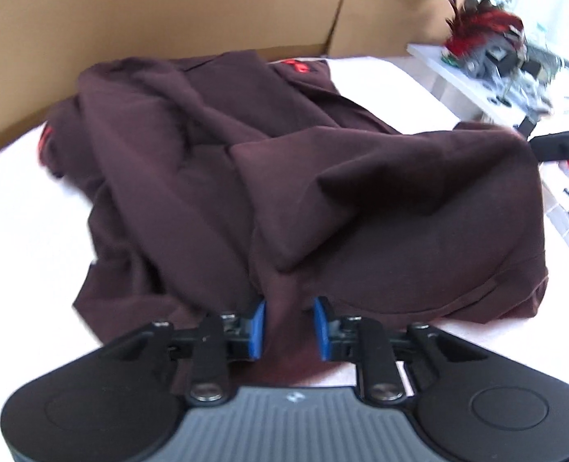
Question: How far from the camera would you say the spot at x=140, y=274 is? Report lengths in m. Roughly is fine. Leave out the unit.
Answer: 0.17

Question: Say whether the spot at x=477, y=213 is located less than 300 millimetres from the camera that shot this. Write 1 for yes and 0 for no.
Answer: 1

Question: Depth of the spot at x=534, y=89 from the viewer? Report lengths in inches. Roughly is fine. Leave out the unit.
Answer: 13

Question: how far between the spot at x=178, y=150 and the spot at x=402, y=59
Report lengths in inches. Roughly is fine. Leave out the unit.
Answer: 16

